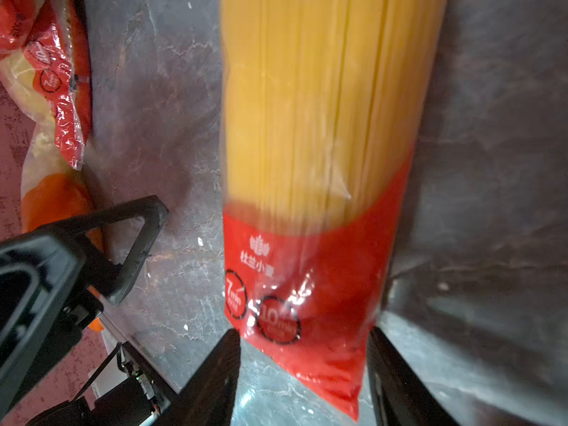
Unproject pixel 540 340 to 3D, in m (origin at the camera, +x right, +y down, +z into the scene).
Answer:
(0.082, 0.038, 0.072)

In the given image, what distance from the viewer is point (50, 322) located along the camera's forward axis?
9.6cm

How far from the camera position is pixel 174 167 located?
19.8 centimetres

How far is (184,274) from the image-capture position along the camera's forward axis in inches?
9.23

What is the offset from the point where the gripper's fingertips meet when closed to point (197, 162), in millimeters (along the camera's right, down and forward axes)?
(-66, -82, 78)

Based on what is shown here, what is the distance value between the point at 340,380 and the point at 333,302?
3.3 centimetres

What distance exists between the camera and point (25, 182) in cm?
37.3

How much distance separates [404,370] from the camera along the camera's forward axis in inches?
2.76

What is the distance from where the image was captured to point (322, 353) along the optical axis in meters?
0.092

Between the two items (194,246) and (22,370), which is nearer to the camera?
(22,370)

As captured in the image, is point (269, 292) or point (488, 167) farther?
point (269, 292)

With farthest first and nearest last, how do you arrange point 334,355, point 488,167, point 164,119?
point 164,119, point 334,355, point 488,167

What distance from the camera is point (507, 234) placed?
71 mm

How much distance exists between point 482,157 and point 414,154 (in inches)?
0.78

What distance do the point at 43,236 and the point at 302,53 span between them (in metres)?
0.104

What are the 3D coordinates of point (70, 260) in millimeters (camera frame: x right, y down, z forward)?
(-76, 16, 91)

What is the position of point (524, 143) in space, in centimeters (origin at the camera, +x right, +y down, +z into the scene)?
(6.9, -1.9, 6.4)

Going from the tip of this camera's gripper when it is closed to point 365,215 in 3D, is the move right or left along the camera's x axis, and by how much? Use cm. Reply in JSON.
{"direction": "right", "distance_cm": 2.0}

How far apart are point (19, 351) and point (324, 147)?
12.4cm

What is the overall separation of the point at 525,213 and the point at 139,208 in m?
0.190

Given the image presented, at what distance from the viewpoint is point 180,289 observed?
24.9 centimetres

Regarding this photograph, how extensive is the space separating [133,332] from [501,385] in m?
0.481

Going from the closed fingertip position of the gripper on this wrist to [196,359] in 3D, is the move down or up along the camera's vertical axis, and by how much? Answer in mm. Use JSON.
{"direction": "down", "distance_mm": 98}

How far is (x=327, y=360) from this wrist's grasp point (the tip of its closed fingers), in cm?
1.3

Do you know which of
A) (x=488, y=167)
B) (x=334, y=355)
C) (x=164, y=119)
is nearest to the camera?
(x=488, y=167)

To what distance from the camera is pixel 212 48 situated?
5.40 inches

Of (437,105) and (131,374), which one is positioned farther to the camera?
(131,374)
